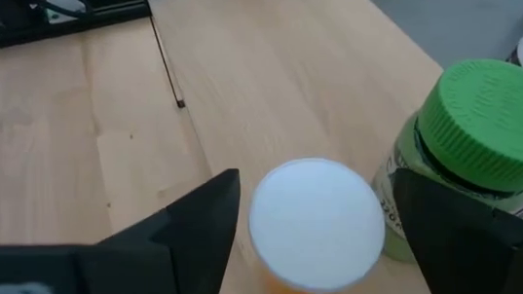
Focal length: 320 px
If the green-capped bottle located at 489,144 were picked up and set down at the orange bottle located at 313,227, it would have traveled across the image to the left.
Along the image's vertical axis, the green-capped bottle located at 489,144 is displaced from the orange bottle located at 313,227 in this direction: up.
